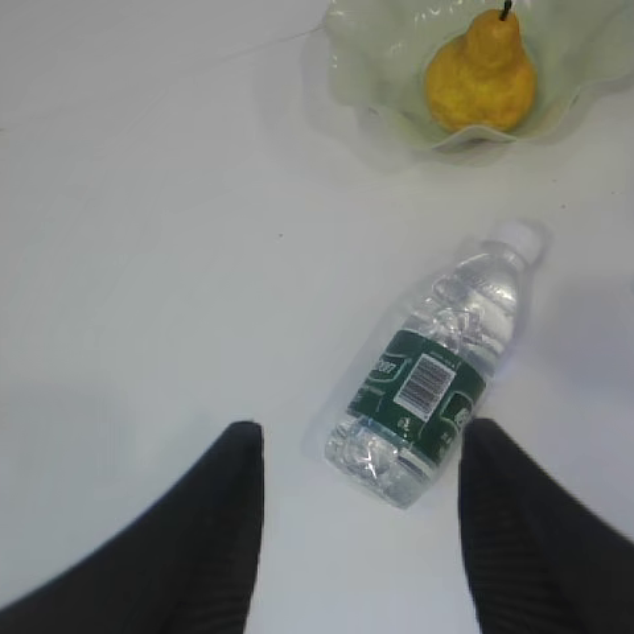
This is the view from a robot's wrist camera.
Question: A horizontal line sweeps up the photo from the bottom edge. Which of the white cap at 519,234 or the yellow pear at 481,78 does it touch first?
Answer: the white cap

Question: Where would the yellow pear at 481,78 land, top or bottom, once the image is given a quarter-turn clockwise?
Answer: bottom

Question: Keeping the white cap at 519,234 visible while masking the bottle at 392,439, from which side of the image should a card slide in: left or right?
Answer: left

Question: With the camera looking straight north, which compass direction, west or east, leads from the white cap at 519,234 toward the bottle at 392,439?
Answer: west

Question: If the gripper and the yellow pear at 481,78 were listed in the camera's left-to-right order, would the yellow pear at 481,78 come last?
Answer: yes

